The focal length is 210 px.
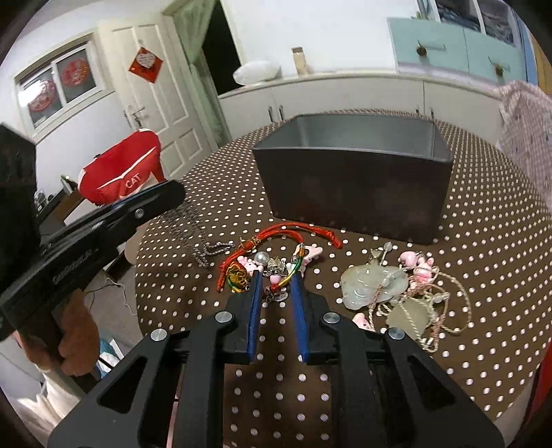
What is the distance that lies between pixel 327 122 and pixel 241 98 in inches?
43.49

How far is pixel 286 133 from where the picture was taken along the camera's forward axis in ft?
0.625

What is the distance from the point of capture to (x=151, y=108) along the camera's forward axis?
1412mm

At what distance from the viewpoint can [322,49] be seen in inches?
39.58

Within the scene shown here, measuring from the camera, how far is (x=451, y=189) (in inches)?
6.25

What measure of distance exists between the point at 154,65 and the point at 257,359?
2.209 meters

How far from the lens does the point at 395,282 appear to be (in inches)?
4.29

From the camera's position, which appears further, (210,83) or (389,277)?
(210,83)

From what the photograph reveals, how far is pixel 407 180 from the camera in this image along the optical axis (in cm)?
10.6

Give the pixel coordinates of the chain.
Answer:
(193,227)

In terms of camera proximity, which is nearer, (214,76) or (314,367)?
(314,367)

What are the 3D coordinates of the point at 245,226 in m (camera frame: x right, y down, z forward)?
(-0.027, 0.001, 0.193)

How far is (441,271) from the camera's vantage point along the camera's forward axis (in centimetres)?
10.9

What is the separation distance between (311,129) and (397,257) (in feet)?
0.503

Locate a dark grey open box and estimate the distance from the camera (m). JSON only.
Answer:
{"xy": [352, 193], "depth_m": 0.134}

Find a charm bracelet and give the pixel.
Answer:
(276, 267)

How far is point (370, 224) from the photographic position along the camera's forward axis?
0.472ft

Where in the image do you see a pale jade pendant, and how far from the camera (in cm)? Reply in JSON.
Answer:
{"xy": [373, 286], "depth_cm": 11.1}

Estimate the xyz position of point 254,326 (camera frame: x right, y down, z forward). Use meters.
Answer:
(-0.008, 0.039, 0.075)

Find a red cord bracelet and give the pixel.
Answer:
[279,226]

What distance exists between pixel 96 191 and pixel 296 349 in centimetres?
98.4

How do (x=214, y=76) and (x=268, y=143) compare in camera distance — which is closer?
(x=268, y=143)
